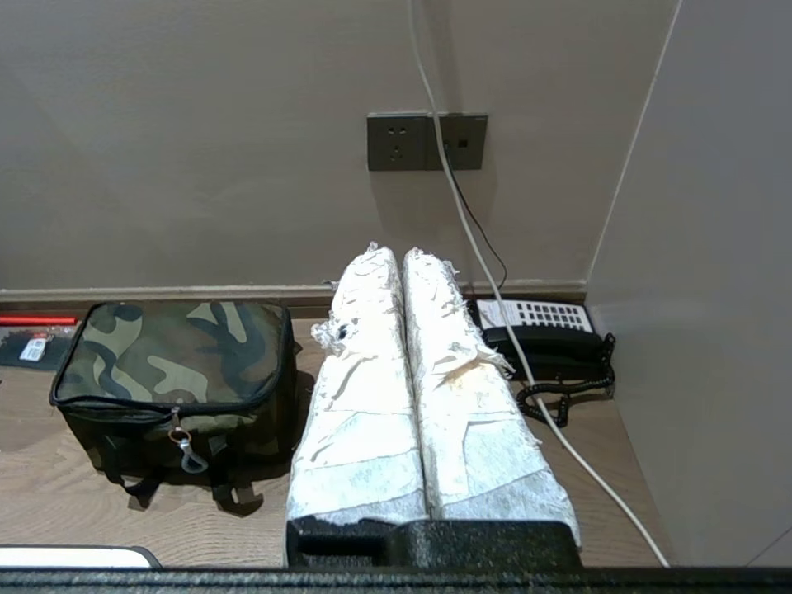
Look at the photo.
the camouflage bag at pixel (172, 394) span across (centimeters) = 33.1
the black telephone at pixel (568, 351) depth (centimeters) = 88.5
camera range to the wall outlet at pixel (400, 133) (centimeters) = 78.8
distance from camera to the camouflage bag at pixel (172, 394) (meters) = 0.721
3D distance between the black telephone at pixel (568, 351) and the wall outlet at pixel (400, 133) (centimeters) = 45.2
